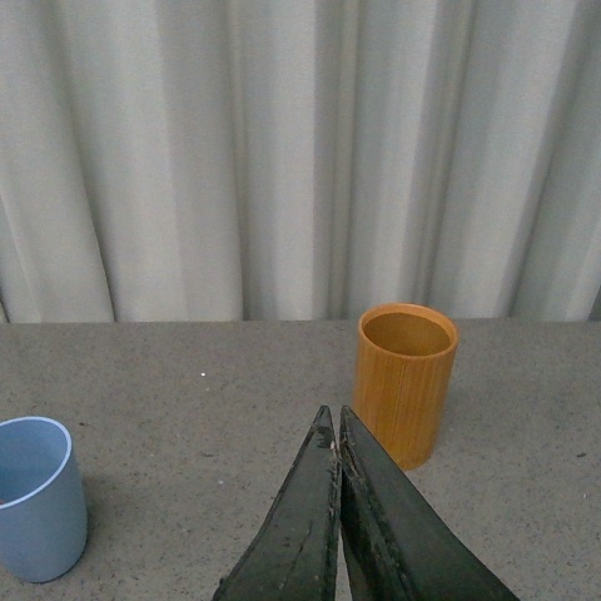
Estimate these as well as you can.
1. how to center the jaws on the cup at pixel (x=20, y=462)? left or right, up or down, how much
Left: 8.0 in, then down: 8.5 in.
2. How far ahead of the fingertips is the cup at pixel (x=20, y=462), measured along the gripper's pointing direction?
7.3 in.
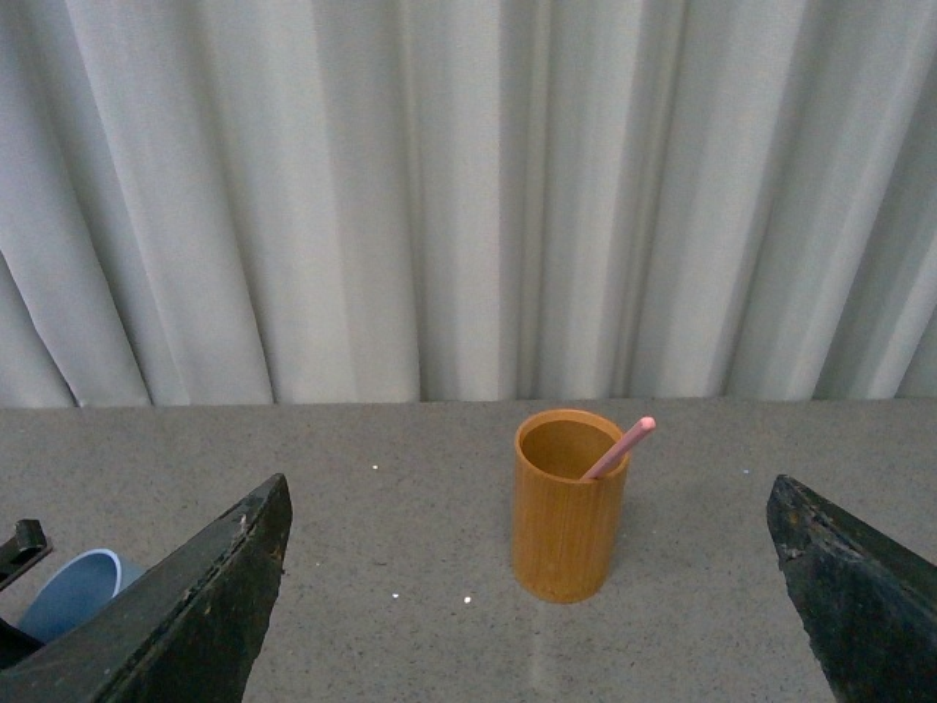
3. how to center the jaws on the cup at pixel (x=567, y=516)? left or right, up or down, how much
Right: 2.3 in, then down: 8.8 in.
4. How far ahead of the fingertips is the cup at pixel (x=567, y=516), measured along the gripper's pointing direction?
8.5 in.
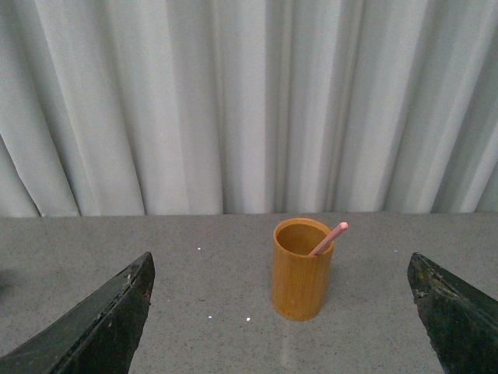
5. how to center the jaws on the cup? left or right, up or down, how much
Right: 2.3 in, then down: 9.2 in.
6. How far ahead of the fingertips is the cup, measured along the gripper's pointing direction?
8.5 in.
